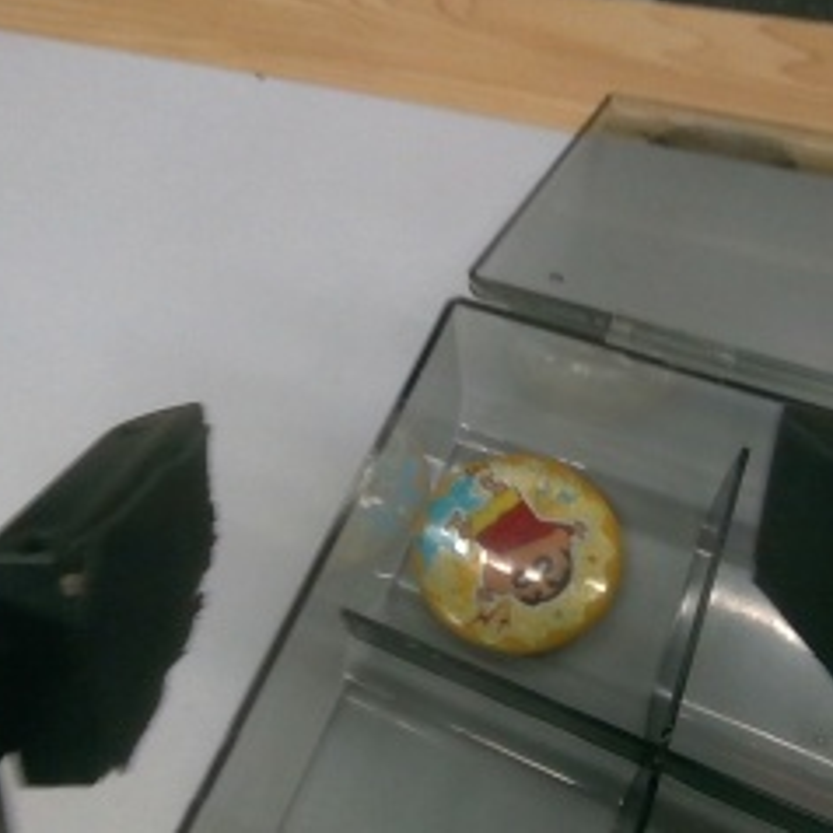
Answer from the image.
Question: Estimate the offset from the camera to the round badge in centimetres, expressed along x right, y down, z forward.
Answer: (2.3, 3.2, 16.1)

